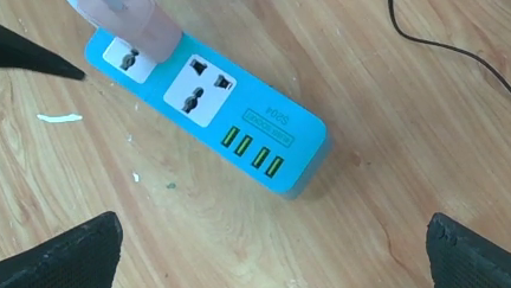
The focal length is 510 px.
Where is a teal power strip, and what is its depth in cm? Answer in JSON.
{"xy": [221, 104], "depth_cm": 29.6}
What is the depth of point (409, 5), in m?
0.318
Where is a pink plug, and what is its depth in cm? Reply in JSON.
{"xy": [124, 12], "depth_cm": 26.7}
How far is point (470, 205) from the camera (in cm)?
29.3
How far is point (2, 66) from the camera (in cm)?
19.8
